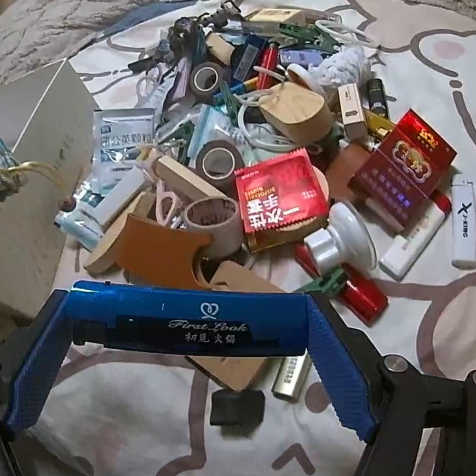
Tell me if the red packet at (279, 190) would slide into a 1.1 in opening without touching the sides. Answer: no
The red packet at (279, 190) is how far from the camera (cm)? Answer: Looks like 24.0 cm.
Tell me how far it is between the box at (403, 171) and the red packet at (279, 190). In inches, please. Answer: Estimated: 3.7 in.
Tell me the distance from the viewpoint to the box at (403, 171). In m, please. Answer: 0.206 m or so.
